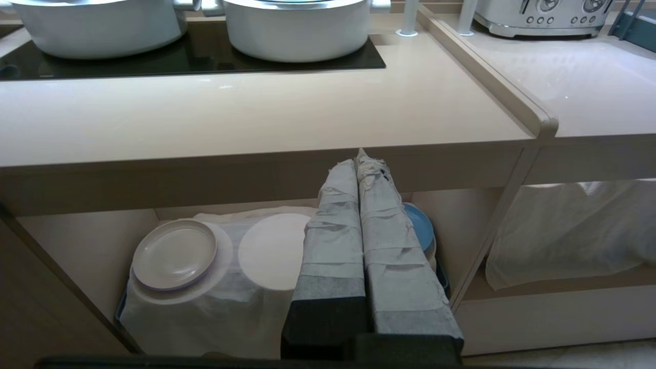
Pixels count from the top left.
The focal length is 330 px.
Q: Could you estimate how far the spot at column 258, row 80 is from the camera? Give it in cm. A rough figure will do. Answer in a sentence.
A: The range from the camera to the spot at column 258, row 80 is 62 centimeters.
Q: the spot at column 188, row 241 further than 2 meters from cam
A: No
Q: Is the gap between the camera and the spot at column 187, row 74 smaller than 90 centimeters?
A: Yes
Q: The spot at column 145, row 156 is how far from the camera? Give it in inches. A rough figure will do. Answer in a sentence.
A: In camera coordinates, the spot at column 145, row 156 has a depth of 17 inches.
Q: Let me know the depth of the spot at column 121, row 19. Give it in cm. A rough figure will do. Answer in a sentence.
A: From the viewpoint of this photo, the spot at column 121, row 19 is 63 centimeters away.
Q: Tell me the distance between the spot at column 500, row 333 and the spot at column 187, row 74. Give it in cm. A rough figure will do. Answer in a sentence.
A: The spot at column 500, row 333 and the spot at column 187, row 74 sit about 109 centimeters from each other.
